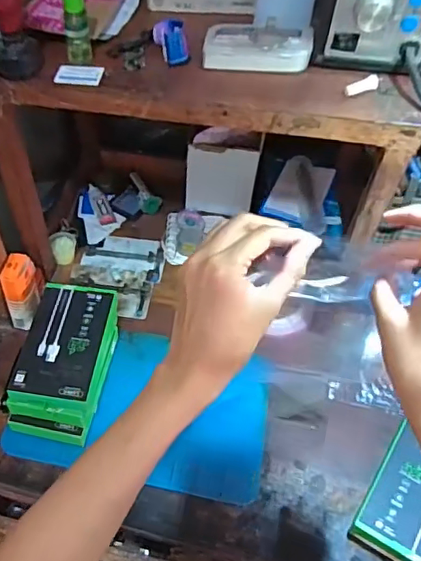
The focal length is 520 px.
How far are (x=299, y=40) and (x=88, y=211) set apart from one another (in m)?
0.419

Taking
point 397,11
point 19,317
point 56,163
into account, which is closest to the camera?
point 397,11

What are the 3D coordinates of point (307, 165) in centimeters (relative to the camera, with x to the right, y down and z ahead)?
(12.3, -15.0, 77.2)

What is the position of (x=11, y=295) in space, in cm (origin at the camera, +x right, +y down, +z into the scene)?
(-24.5, 2.0, 61.1)

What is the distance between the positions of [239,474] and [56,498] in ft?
0.903

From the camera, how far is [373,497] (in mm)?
542

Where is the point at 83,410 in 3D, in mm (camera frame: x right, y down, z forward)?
(-138, 142, 539)

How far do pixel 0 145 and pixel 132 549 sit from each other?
0.456m

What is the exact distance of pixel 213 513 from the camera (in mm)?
536

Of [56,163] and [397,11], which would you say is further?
[56,163]

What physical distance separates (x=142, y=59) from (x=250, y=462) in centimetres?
42.8

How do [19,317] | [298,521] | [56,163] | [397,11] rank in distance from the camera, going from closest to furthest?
[397,11] → [298,521] → [19,317] → [56,163]

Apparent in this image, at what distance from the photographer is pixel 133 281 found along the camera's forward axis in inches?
28.63

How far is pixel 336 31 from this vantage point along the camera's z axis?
0.499 meters

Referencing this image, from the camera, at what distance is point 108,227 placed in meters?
0.795

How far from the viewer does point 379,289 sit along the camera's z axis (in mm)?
364

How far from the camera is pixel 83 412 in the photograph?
1.768 feet

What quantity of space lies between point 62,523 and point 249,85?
0.409 meters

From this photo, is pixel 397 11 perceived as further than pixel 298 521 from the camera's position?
No

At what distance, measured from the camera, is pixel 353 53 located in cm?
51.0

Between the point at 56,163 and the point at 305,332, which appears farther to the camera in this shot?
the point at 56,163

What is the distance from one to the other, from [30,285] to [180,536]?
1.117 feet

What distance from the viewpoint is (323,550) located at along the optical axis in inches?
20.79
